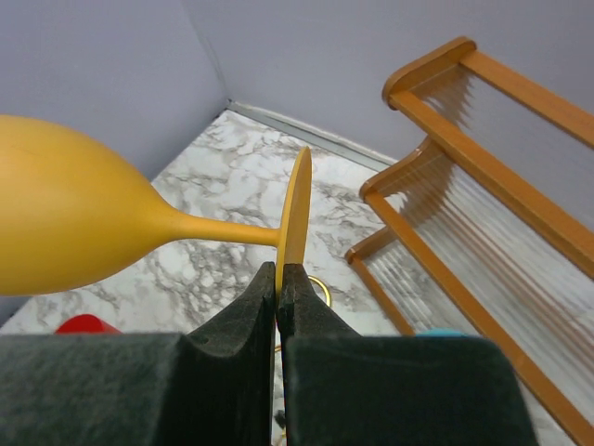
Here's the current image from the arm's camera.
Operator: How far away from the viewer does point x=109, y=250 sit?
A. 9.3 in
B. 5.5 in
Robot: B. 5.5 in
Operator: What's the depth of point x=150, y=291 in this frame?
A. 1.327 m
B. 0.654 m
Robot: B. 0.654 m
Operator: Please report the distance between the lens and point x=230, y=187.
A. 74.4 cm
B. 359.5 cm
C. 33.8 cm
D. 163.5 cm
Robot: A. 74.4 cm
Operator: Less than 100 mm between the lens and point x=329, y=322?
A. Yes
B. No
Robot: A. Yes
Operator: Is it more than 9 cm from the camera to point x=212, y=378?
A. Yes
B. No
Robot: B. No
